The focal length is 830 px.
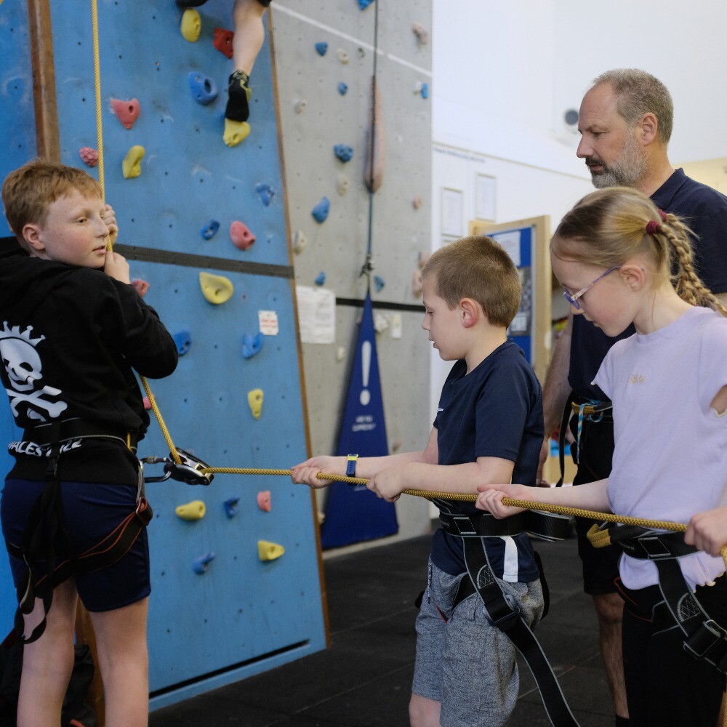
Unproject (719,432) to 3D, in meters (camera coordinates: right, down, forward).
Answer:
(0.53, 0.10, 1.22)

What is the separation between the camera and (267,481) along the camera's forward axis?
2.82 metres

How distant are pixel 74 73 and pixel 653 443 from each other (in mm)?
1861

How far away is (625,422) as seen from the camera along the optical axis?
1352mm

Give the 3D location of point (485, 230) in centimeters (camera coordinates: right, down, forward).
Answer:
(79, -87, 538)

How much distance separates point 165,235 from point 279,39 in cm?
192

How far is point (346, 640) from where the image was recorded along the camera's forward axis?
122 inches

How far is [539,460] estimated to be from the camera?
1.60 m

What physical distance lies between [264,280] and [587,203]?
1637 mm

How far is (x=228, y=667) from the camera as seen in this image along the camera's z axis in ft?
8.71

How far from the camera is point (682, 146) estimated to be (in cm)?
684

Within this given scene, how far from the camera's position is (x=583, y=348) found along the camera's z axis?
193 centimetres

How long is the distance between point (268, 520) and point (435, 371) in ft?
8.73

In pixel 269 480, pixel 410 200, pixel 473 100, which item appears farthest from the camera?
pixel 473 100

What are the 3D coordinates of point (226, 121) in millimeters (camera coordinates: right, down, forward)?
(-453, -801, 2738)

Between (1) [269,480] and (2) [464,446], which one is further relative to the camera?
(1) [269,480]

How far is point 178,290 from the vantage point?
2576mm

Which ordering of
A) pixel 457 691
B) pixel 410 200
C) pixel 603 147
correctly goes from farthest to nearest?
pixel 410 200, pixel 603 147, pixel 457 691

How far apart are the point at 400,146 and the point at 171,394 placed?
2.81 metres

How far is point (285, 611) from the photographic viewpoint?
2.83 metres

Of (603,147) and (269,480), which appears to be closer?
(603,147)

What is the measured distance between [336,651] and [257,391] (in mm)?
995
